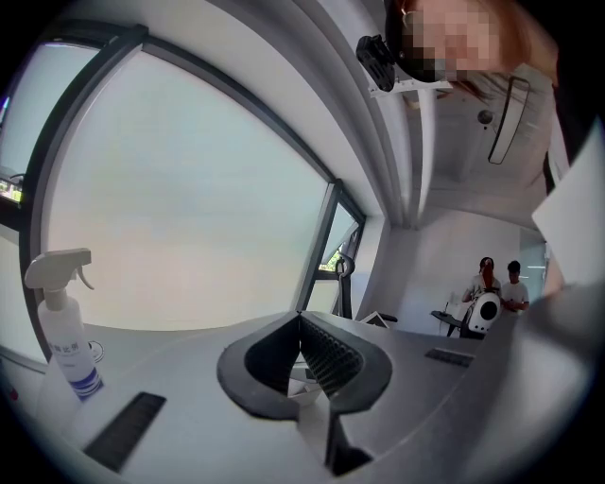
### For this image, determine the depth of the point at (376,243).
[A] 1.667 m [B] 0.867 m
A

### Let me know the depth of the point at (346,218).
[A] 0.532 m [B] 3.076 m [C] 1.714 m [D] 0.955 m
C

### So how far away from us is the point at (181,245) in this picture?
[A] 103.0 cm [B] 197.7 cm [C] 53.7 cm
C

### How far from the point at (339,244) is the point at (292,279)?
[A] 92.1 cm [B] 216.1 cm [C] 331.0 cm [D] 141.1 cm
A

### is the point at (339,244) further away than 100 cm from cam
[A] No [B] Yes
B

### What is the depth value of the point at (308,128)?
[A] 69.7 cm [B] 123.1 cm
A

